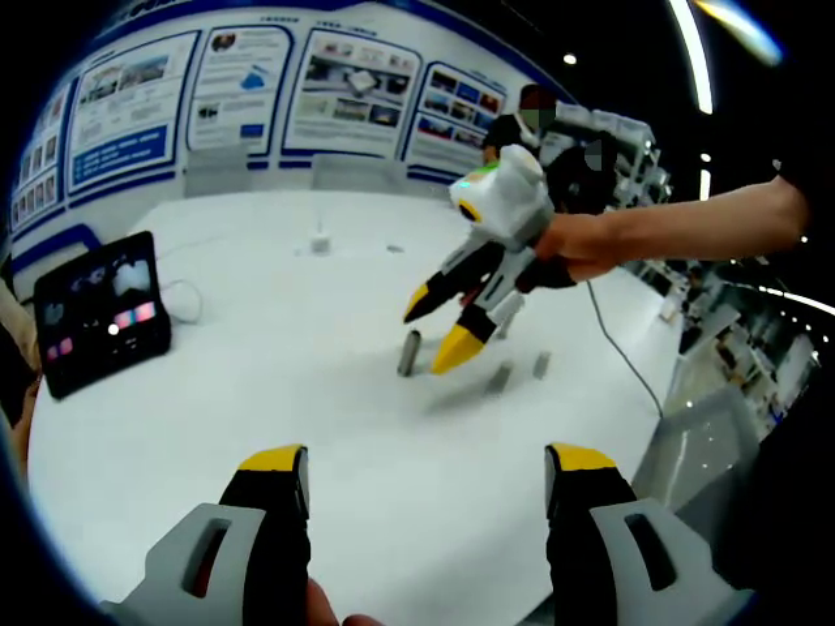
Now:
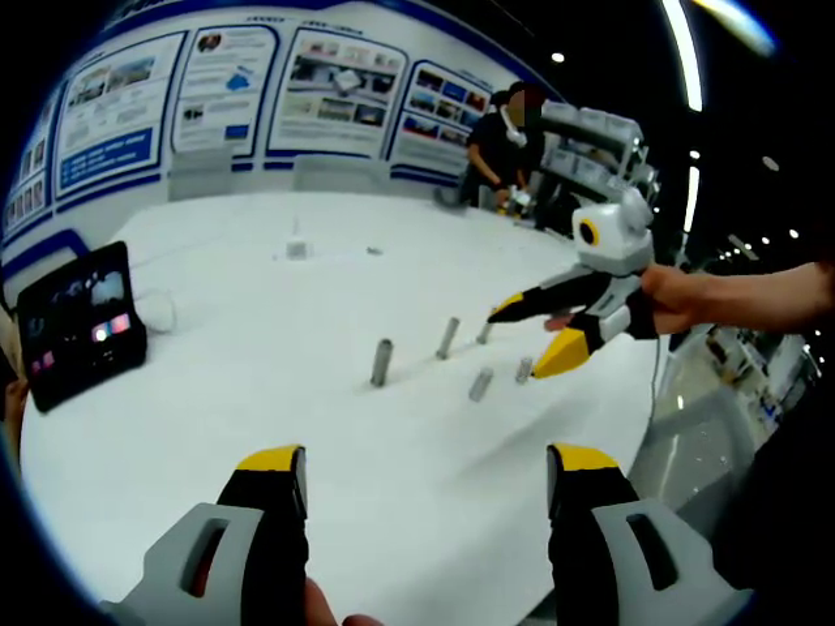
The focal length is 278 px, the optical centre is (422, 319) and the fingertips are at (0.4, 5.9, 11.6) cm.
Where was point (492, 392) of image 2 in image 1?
[510, 387]
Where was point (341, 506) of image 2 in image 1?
[346, 499]
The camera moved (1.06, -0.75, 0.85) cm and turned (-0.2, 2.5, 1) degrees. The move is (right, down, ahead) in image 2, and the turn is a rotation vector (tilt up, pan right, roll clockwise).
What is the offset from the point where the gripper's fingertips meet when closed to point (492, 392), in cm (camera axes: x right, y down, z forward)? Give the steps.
In image 1: (510, 387)
Lens distortion: small
Without the rotation = (510, 387) rotated by (0.2, -2.5, -1) degrees = (498, 384)
Disparity in y = 384 - 392 = -8 px, too small to triangulate
Depth ≈ 31.7 cm
Right of the camera ≈ 8.4 cm
Down from the camera ≈ 8.7 cm
From the fingertips = (right, down, depth) - fingertips = (8.4, 8.7, 31.7) - (0.4, 5.9, 11.6) = (8.0, 2.8, 20.1) cm
If I closed now, would that point be between the fingertips? no
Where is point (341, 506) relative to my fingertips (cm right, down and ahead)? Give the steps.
In image 1: (346, 499)
Lens distortion: too large to triangulate
Depth ≈ 17.0 cm
Right of the camera ≈ -6.2 cm
Down from the camera ≈ 14.3 cm
From the fingertips = (right, down, depth) - fingertips = (-6.2, 14.3, 17.0) - (0.4, 5.9, 11.6) = (-6.6, 8.4, 5.4) cm
If I closed now, would that point be between the fingertips? no
